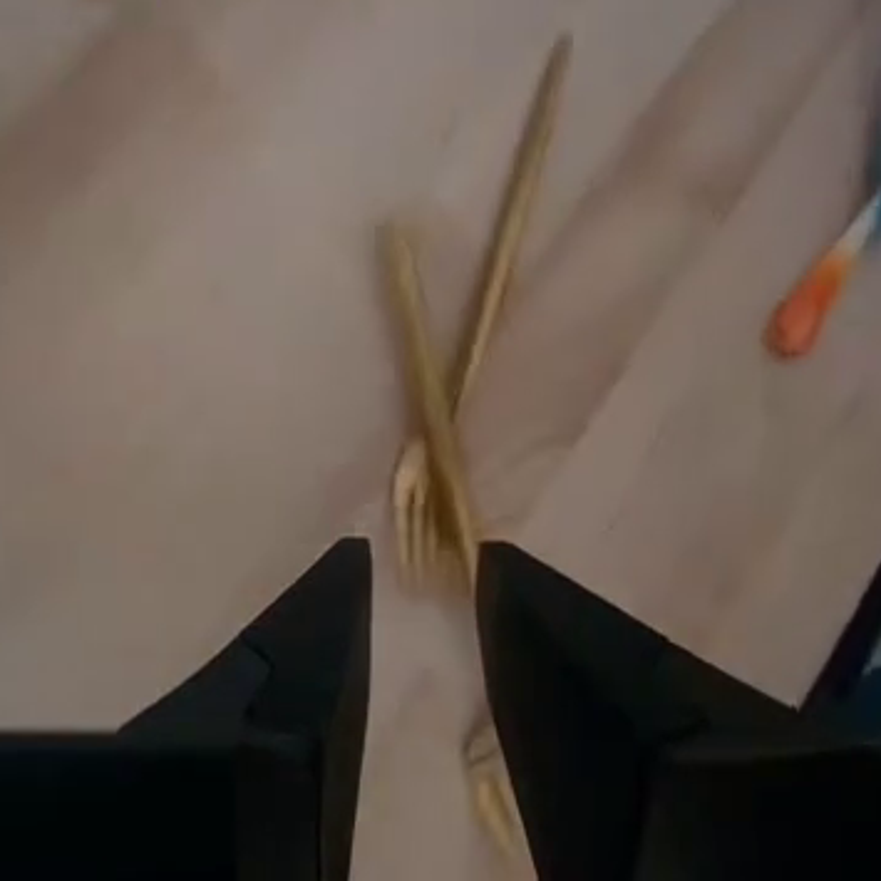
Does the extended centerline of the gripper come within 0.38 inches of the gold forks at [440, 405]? No
